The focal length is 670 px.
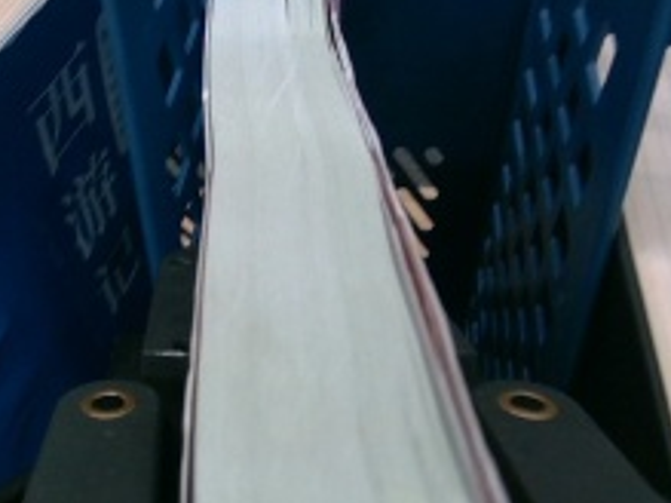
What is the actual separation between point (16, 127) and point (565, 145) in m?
0.115

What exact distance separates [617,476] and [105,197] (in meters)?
0.149

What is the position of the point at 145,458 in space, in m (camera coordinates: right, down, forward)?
(-0.018, 0.020, 0.062)

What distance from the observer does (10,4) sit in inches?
4.88

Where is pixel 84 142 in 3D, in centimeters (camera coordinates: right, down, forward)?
(-6.3, -2.8, 16.0)

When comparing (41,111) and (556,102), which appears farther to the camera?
(556,102)

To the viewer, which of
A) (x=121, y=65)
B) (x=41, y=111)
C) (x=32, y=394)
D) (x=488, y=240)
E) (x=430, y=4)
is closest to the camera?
(x=121, y=65)

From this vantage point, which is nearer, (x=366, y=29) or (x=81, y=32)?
(x=81, y=32)

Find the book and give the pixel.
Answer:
(323,268)

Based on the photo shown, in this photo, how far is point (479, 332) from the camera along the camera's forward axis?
253 millimetres

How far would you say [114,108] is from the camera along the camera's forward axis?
171 mm

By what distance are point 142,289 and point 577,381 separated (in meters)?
0.140

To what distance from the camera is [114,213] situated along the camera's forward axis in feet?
0.615

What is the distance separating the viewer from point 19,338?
0.149 m

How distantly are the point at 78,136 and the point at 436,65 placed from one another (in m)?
0.114

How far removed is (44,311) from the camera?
0.522 feet

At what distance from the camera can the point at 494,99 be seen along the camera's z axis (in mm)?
223

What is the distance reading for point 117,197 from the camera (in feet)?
0.613
